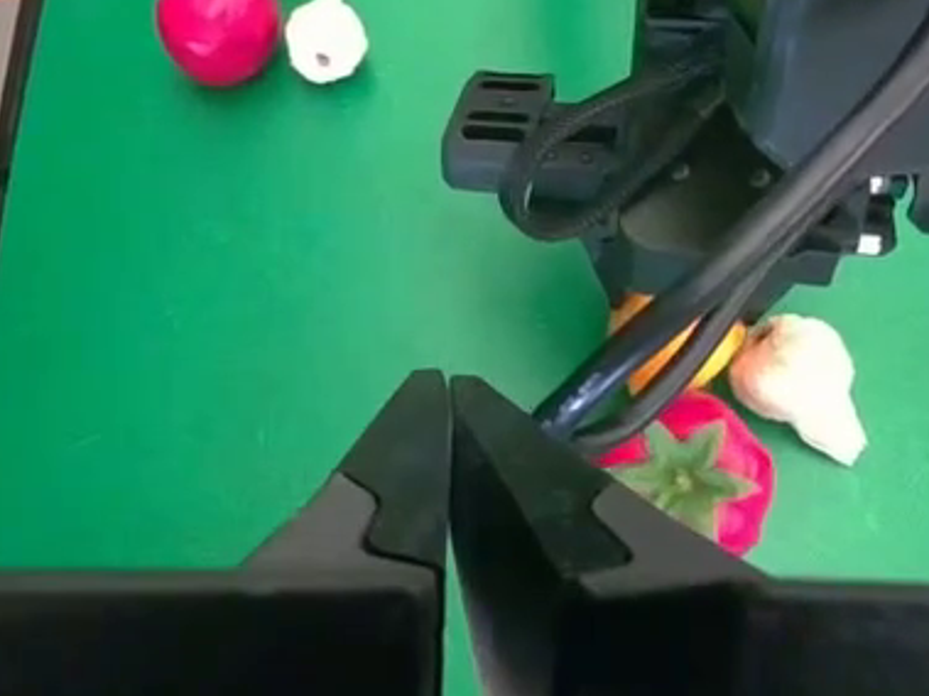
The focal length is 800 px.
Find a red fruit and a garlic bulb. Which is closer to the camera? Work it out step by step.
Red fruit: pixel (219, 15), depth ≈ 41.4 cm
Garlic bulb: pixel (792, 373), depth ≈ 30.4 cm
Depths: 30.4 < 41.4
Closer: garlic bulb
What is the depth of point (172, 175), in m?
0.445
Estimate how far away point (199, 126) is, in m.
0.454
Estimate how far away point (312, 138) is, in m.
0.437
